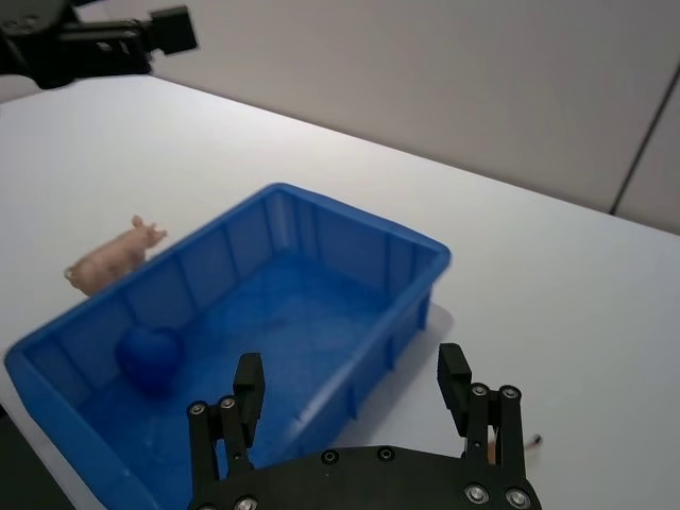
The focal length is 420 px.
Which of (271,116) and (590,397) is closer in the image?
(590,397)

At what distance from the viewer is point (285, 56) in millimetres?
621

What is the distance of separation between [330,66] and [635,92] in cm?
36.8

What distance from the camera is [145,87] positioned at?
0.785 m

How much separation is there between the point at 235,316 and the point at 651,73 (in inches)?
16.71

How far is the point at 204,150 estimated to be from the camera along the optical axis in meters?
0.595

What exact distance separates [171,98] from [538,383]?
725mm

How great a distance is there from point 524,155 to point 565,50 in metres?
0.118

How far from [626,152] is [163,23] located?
435mm

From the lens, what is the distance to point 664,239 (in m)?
0.414

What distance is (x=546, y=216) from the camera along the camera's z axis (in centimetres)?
45.1

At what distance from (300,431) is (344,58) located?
0.508 metres

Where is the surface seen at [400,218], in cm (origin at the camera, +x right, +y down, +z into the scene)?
(6.8, -4.1, 46.1)

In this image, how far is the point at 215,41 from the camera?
2.267 feet

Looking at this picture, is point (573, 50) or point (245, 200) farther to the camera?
point (573, 50)

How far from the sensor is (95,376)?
28.7 centimetres

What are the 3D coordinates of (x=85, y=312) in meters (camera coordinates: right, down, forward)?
(-0.164, 0.037, 0.269)

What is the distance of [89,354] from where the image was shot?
0.916 feet

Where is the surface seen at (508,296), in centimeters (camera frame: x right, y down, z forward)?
(14.9, 3.6, 36.6)

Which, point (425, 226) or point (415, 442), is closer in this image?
point (415, 442)

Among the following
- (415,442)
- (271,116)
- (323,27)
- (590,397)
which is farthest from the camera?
(271,116)

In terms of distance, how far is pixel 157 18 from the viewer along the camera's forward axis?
0.192 meters

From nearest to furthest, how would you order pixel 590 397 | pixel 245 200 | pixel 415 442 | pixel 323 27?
1. pixel 415 442
2. pixel 590 397
3. pixel 245 200
4. pixel 323 27
